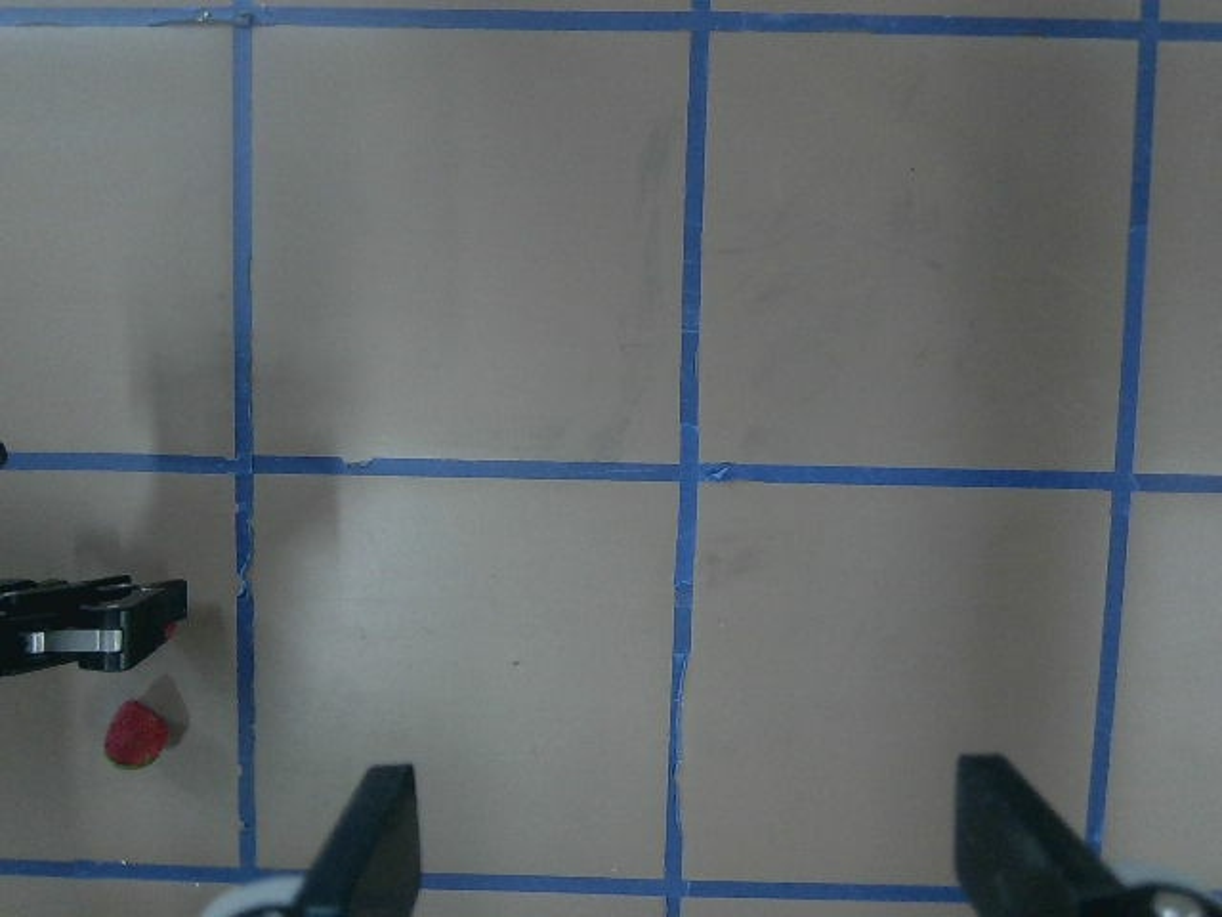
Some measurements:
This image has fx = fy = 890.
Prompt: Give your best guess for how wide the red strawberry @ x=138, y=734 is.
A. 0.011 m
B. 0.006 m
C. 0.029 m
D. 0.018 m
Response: C

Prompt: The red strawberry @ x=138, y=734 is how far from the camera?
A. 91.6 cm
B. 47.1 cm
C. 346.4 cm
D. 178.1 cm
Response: B

